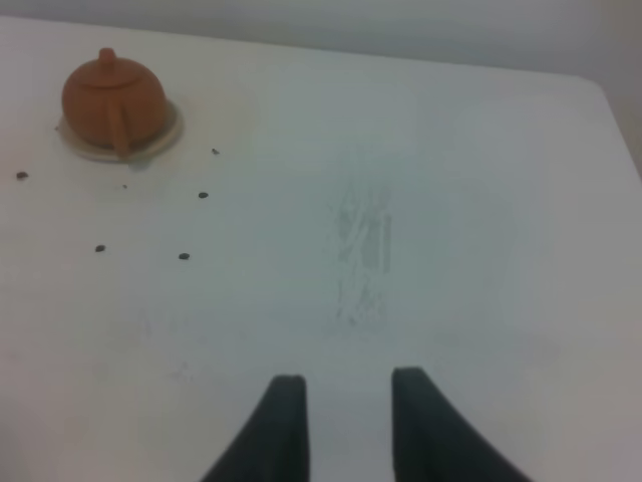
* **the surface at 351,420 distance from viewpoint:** 37.8 cm
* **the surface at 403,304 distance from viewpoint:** 44.3 cm
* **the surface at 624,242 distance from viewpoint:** 50.2 cm
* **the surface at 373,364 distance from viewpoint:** 40.7 cm
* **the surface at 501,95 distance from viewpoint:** 64.1 cm
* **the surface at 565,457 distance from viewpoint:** 37.0 cm
